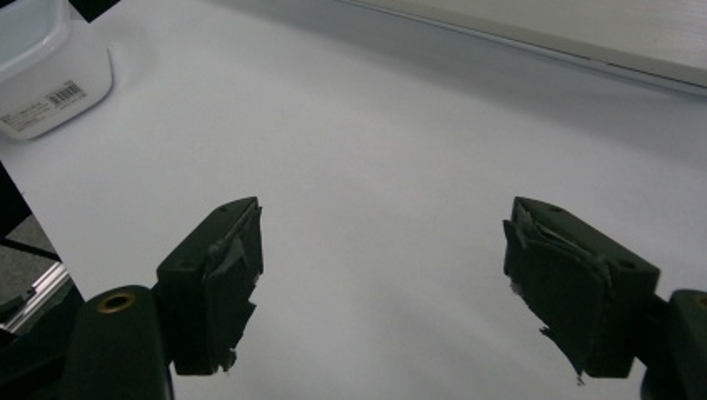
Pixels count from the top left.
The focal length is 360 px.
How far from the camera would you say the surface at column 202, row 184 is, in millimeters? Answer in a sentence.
Seen from the camera, the surface at column 202, row 184 lies at a depth of 250 mm.

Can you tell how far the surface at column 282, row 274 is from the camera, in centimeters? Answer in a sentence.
The camera sees the surface at column 282, row 274 at a depth of 20.1 cm.

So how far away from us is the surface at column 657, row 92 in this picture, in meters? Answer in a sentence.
The surface at column 657, row 92 lies at roughly 0.194 m from the camera.

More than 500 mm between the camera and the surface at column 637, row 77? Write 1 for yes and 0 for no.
0

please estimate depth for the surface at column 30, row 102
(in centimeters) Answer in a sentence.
The surface at column 30, row 102 appears at a camera distance of 30.2 cm.

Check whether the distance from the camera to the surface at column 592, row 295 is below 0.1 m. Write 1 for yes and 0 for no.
1

